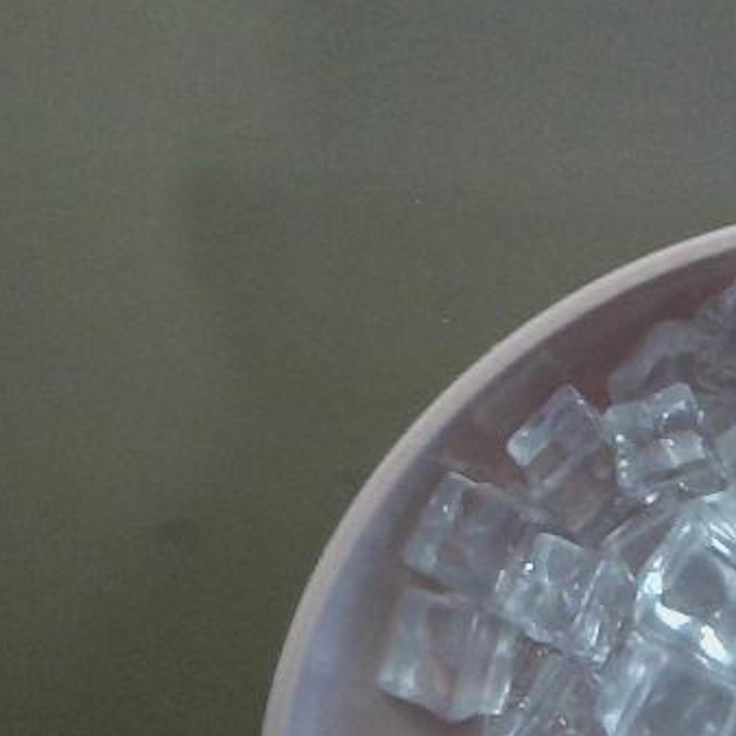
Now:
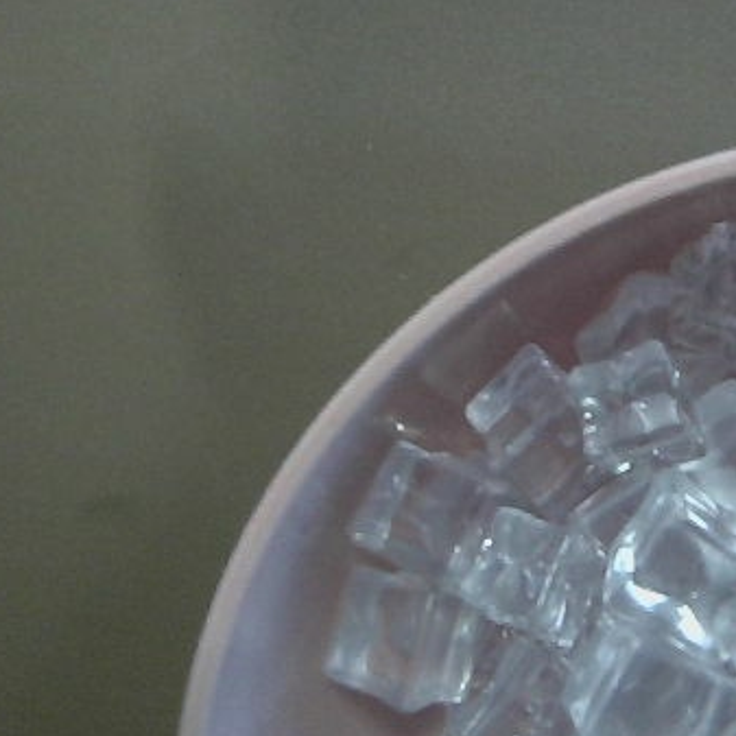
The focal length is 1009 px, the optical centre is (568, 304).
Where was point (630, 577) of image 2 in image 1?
[658, 599]
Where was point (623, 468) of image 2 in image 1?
[651, 499]
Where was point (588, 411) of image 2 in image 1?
[621, 447]
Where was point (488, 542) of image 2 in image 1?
[529, 566]
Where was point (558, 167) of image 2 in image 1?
[589, 220]
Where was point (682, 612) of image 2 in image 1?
[705, 632]
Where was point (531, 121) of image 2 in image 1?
[566, 178]
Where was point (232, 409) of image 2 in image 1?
[286, 441]
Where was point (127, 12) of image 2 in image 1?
[199, 76]
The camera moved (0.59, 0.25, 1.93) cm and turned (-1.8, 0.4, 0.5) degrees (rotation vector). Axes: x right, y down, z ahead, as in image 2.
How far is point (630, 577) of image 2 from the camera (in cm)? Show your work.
Match in image 1: (658, 599)
Lens distortion: small
Without the rotation = (658, 599) rotated by (1.8, -0.4, -0.5) degrees = (653, 564)
Parallax in x = 653 - 630 = 23 px
Pixels from centre = 653 - 568 = 85 px
Depth = (focal length * move right - pixels from centre * move ahead) / parallax = (1009 * 0.59 - 85 * 1.93) / 23 = (595.31 - 164.05) / 23 = 431.26 / 23 = 18.8 cm
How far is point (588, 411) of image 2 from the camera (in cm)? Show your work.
Match in image 1: (621, 447)
Lens distortion: small
Without the rotation = (621, 447) rotated by (1.8, -0.4, -0.5) degrees = (615, 414)
Parallax in x = 615 - 588 = 27 px
Pixels from centre = 615 - 568 = 47 px
Depth = (focal length * move right - pixels from centre * move ahead) / parallax = (1009 * 0.59 - 47 * 1.93) / 27 = (595.31 - 90.71) / 27 = 504.6 / 27 = 18.7 cm
